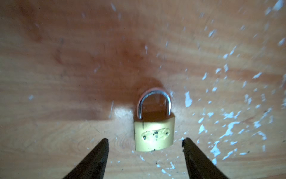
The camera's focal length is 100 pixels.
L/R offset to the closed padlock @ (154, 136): 1 cm to the right.
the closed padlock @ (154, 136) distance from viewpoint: 11 cm.
